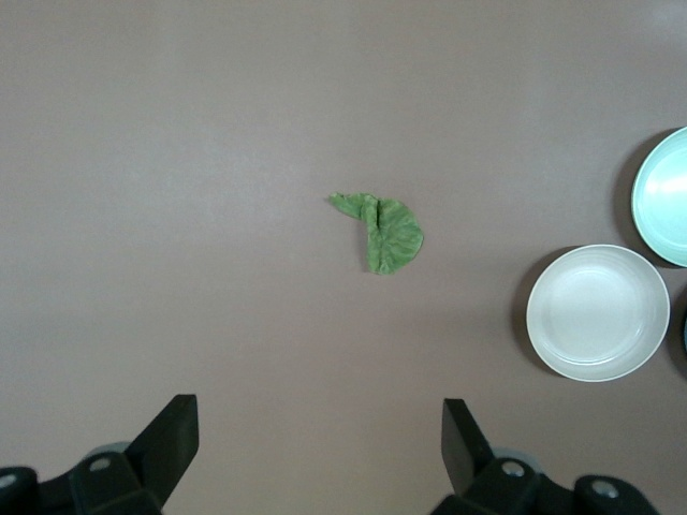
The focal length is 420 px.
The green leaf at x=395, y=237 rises 1.6 centimetres from the table.
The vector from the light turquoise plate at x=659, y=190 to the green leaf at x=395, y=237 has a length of 37.3 centimetres.
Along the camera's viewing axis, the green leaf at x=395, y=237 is 60.2 centimetres out.
